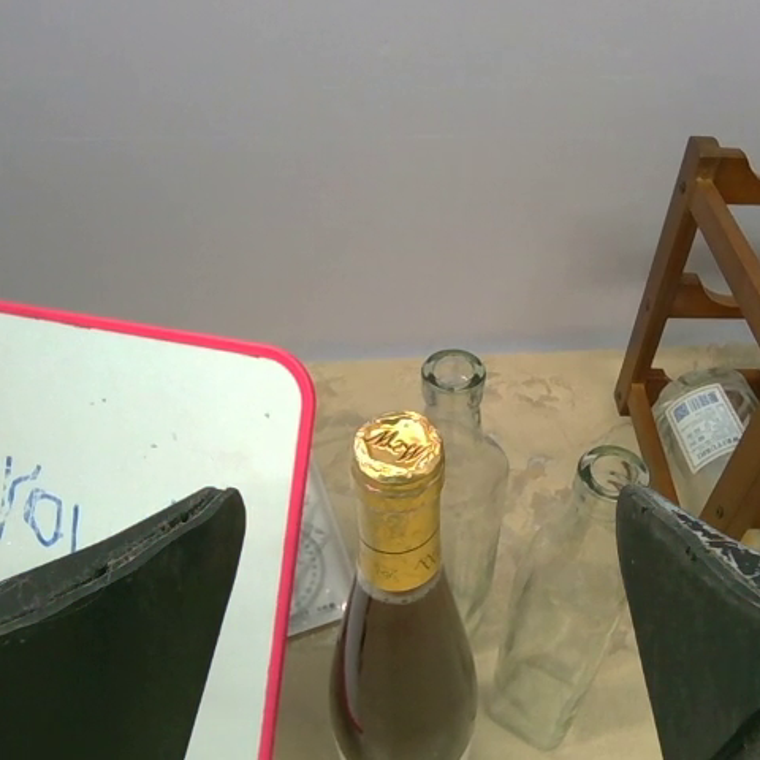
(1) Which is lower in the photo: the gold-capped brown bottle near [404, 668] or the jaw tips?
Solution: the gold-capped brown bottle near [404, 668]
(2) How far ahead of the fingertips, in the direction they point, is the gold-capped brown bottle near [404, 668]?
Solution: 0.7 in
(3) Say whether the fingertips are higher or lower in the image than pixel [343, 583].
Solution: higher
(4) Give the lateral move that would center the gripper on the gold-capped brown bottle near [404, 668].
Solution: 0.6 in left
